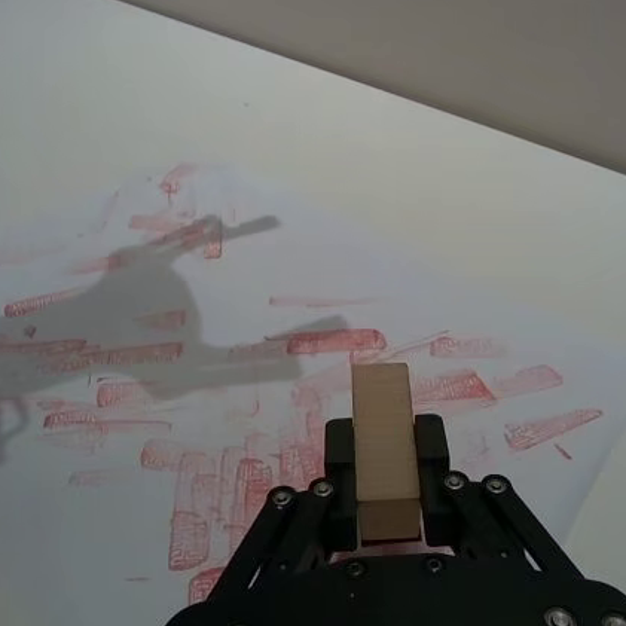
### Okay, and how long is the stamp at pixel (x=384, y=451), in cm? Number only.
4.9

### Give me the range from the camera to the stamp at pixel (x=384, y=451). (Unit: cm) Number only.
15.8

### For a two-finger grasp, how wide is the stamp at pixel (x=384, y=451), in cm? Number only.
1.7

